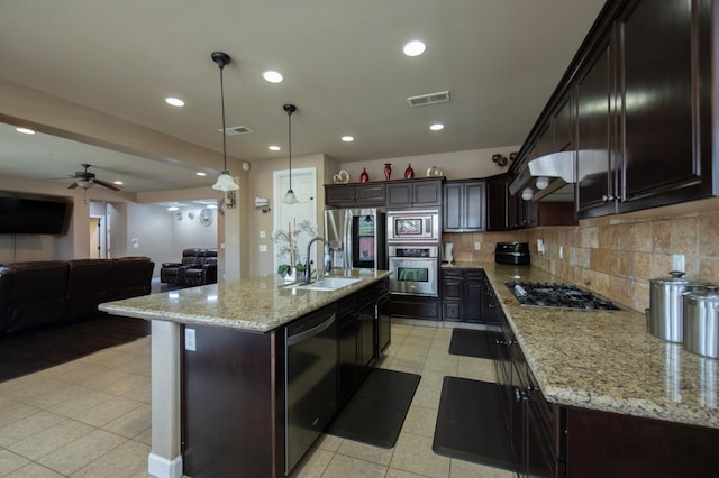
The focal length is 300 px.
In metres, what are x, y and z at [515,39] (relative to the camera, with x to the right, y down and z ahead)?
(1.12, -1.43, 2.17)

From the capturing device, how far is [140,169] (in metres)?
6.32

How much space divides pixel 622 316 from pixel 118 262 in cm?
679

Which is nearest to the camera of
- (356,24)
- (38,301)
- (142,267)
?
(356,24)

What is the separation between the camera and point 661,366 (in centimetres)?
96

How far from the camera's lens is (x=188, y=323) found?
1.64 meters

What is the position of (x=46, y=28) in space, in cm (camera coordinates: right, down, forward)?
(-210, -141, 202)

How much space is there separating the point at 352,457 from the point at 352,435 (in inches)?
7.7

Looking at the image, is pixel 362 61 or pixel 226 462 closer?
pixel 226 462

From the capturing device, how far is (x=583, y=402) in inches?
31.3

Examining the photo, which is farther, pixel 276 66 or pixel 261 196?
pixel 261 196

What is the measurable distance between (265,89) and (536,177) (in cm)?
245

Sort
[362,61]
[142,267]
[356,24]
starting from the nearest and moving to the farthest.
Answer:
1. [356,24]
2. [362,61]
3. [142,267]

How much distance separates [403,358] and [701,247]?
2665 mm

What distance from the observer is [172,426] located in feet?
5.53

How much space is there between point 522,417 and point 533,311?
0.57m

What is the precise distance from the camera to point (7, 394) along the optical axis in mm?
2596

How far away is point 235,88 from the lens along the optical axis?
2.82 meters

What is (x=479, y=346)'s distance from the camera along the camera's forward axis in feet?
12.2

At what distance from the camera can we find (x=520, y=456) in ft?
4.75

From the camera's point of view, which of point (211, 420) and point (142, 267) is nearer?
point (211, 420)

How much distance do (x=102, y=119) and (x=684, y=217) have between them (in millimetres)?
4914

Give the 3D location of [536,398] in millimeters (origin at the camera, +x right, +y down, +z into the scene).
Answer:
(650, 588, 1109)
